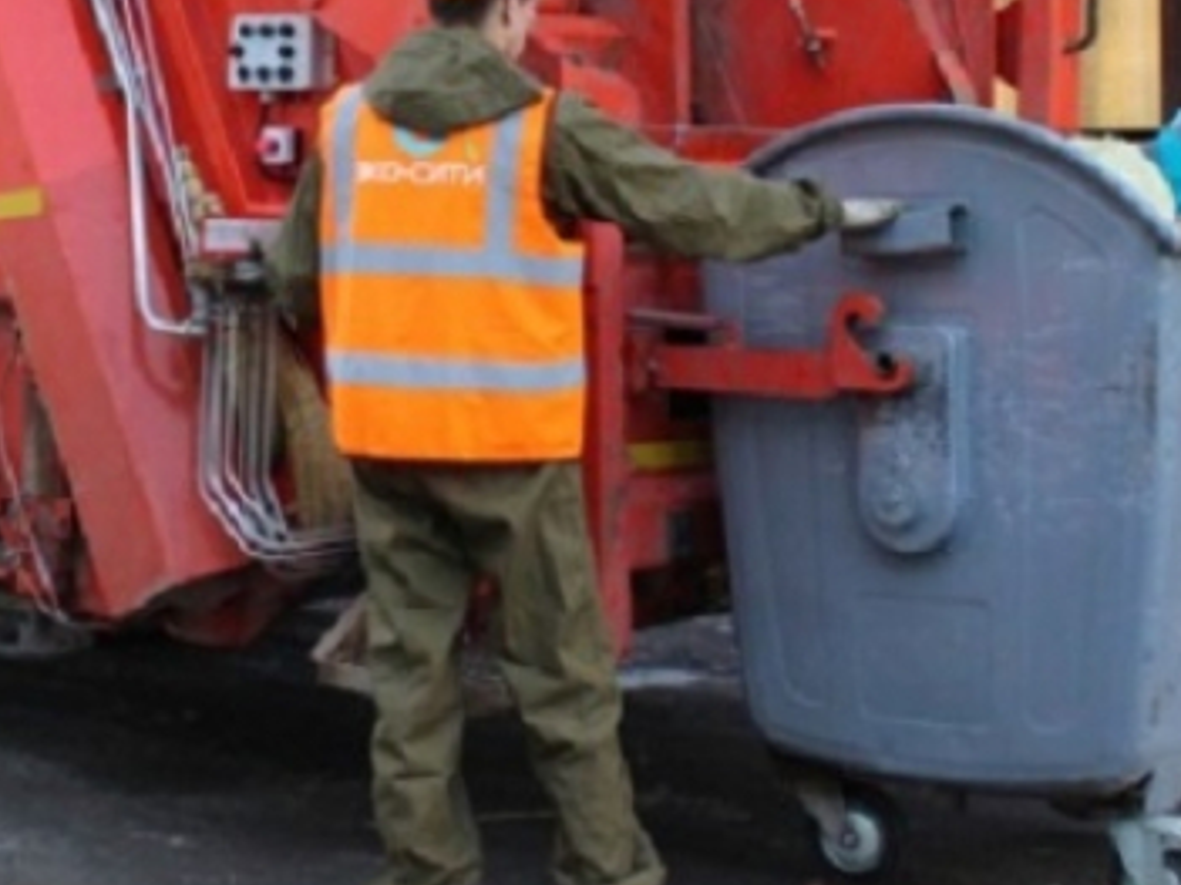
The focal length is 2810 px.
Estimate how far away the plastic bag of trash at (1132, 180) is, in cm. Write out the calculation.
Opposite edges: (1081, 136), (1176, 220)
Actual size ≈ 19.0 cm
Size in pixels = √((1176 − 1081)² + (220 − 136)²) = 127 px
Distance from the camera = focal length × actual size / size in pixels = 2810 × 19.0 / 127 = 420.4 cm
